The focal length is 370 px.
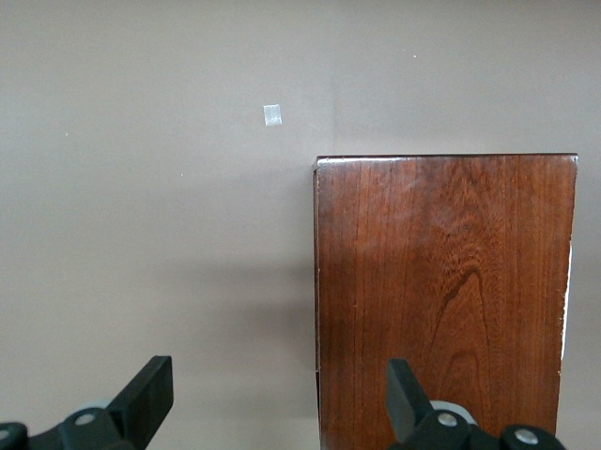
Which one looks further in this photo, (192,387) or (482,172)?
(192,387)

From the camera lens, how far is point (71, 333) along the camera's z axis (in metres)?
0.590

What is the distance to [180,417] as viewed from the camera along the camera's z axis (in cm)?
61.0

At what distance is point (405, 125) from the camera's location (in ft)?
1.803

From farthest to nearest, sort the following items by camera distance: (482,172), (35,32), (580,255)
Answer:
1. (580,255)
2. (35,32)
3. (482,172)

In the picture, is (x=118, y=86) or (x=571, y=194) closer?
(x=571, y=194)

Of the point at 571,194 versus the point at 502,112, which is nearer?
the point at 571,194

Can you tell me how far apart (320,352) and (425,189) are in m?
0.196

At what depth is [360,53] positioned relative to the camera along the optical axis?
53.5cm

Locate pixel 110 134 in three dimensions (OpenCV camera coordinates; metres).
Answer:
(-0.293, -0.144, 0.548)

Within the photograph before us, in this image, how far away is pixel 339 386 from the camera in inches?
14.99

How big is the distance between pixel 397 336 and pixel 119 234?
0.444 m

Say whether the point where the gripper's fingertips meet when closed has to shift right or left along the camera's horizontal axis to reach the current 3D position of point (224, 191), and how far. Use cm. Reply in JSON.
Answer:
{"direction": "left", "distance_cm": 11.1}

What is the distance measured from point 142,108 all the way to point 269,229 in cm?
26.4

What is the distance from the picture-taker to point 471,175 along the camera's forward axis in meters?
0.354

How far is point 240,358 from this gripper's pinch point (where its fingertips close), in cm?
46.7

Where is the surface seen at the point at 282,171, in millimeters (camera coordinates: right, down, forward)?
(-32, -89, 557)

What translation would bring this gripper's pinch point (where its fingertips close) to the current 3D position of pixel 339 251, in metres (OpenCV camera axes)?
(0.046, -0.040, 0.197)

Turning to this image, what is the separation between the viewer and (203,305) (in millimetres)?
584

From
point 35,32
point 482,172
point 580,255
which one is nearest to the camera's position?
point 482,172

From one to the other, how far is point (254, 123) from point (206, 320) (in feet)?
1.053

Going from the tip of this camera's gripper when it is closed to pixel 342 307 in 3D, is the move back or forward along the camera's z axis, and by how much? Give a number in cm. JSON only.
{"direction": "forward", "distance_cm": 20.5}

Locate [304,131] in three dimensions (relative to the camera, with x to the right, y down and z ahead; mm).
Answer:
(2, -147, 550)

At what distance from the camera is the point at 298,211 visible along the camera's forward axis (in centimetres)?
56.6

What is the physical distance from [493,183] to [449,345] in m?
0.171

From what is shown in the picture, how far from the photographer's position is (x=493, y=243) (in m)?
0.363

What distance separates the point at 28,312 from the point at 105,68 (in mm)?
407
